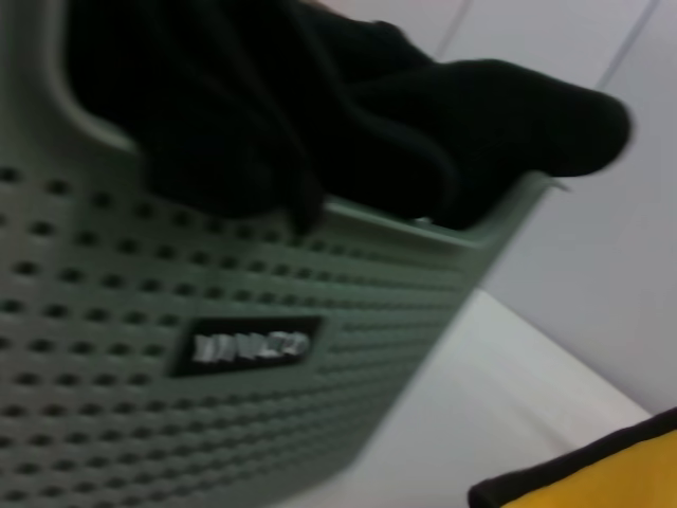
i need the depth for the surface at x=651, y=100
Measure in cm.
72.6
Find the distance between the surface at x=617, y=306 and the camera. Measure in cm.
76.2
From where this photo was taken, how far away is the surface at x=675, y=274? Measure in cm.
72.1
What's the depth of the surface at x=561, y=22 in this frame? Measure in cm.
66.7
